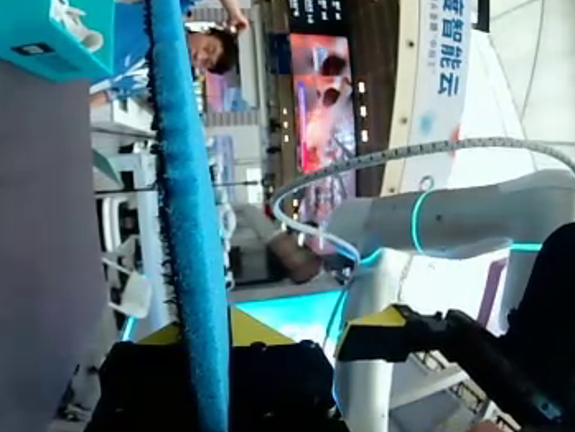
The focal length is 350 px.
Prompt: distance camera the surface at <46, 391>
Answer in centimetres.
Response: 46.4

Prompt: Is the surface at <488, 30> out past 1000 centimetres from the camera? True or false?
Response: False.

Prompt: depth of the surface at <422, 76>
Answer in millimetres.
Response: 5656

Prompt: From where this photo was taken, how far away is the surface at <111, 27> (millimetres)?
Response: 587

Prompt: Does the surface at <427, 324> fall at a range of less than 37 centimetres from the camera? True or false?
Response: True.

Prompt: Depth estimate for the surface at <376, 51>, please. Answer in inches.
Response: 245.3

